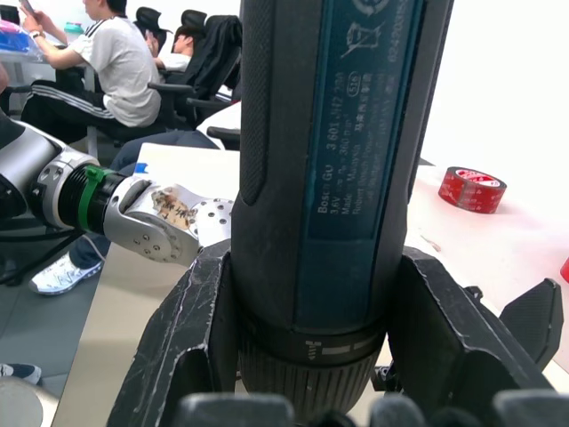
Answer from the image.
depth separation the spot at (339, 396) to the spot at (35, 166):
19.0cm.
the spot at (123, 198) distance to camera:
27.3cm.
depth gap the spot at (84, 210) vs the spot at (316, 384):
19.6cm.
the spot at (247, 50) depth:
6.0cm.
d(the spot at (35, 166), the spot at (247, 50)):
28.5cm.
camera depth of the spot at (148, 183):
29.8cm.
